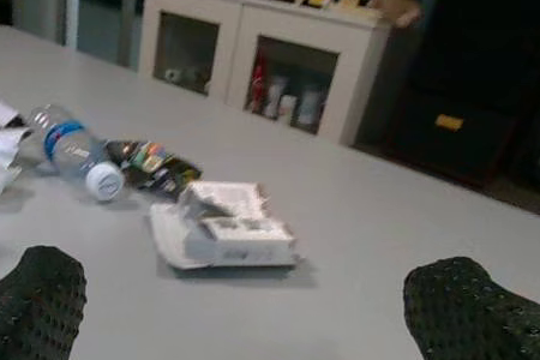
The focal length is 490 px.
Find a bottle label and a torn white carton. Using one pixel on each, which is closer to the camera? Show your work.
Bottle label: pixel (67, 127), depth ≈ 44.0 cm
Torn white carton: pixel (220, 226), depth ≈ 34.7 cm
Compare the depths: 34.7 < 44.0
Answer: torn white carton
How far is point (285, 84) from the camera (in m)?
1.31
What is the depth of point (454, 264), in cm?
9.1
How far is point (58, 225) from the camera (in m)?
0.37
